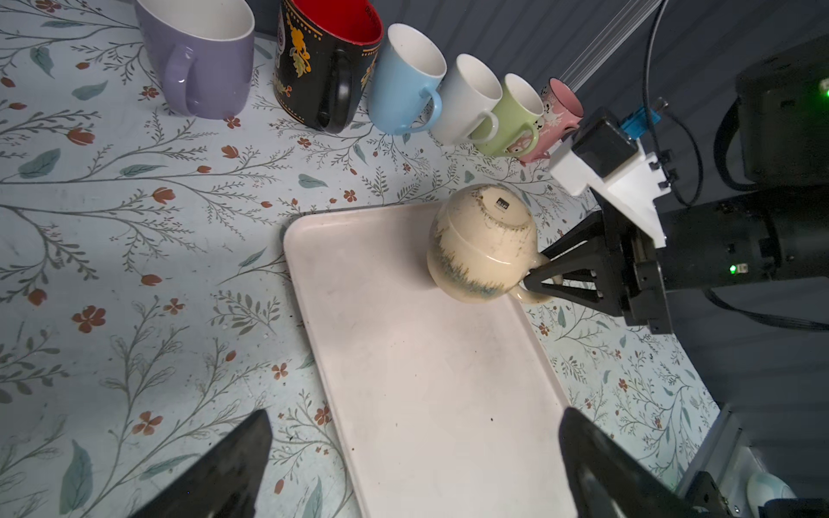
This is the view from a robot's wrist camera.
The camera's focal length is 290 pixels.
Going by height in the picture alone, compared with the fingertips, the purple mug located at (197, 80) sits higher.
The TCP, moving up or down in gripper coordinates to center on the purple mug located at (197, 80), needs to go 10.5 centimetres up.
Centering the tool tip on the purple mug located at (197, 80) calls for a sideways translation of 19.6 centimetres to the left.
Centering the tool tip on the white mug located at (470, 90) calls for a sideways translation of 7.7 centimetres to the right.
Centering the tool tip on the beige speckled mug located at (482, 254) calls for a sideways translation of 5.7 centimetres to the right.
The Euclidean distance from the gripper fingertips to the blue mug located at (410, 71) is 35.5 centimetres.
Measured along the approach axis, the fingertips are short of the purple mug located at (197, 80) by 24.0 centimetres.
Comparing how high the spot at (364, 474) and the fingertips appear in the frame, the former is lower.
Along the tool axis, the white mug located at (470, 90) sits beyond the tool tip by 38.4 centimetres.
